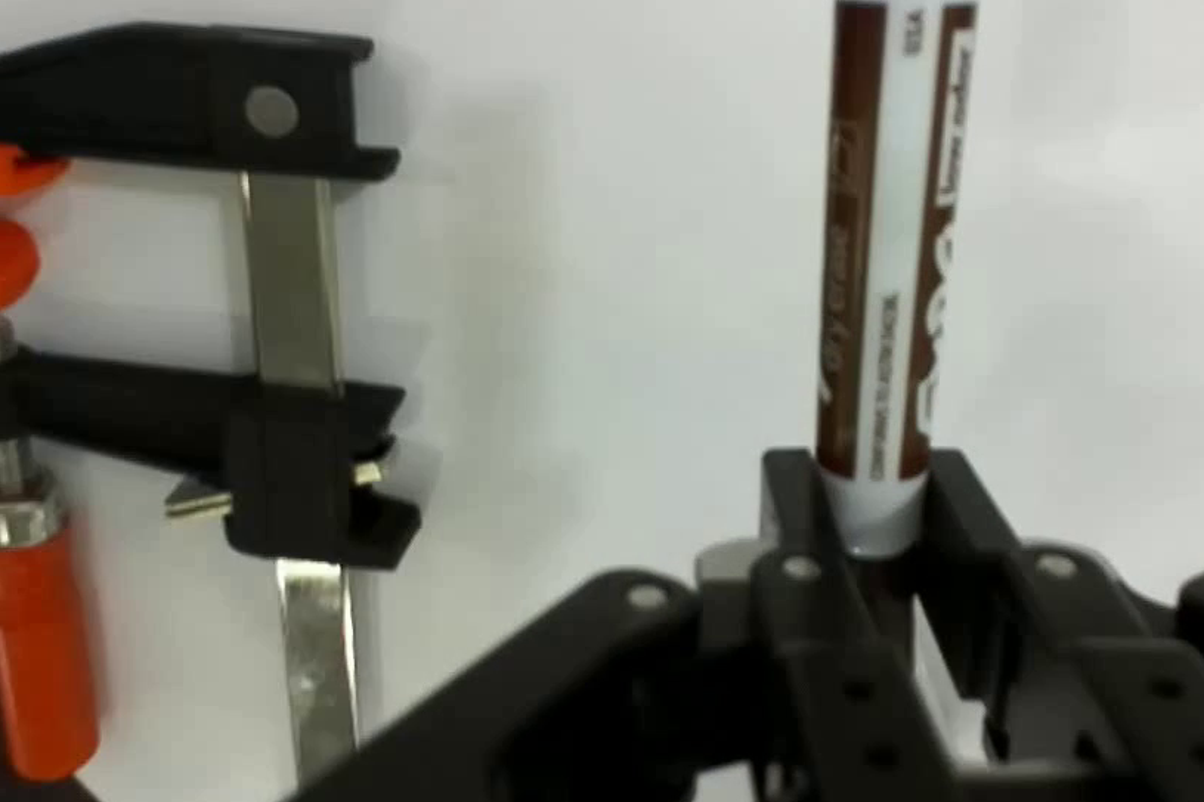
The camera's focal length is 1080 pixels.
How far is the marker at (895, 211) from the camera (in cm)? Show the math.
Real span ≈ 1.5 cm
Edge pixels: (826, 208), (954, 214)
Span in pixels = √((954 - 826)² + (214 - 208)²) = 128 px
Depth = focal length · real span / span in pixels = 1080 · 1.5 / 128 = 12.7 cm
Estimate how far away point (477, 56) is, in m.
0.22
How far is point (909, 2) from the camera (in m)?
0.12
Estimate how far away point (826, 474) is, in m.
0.15
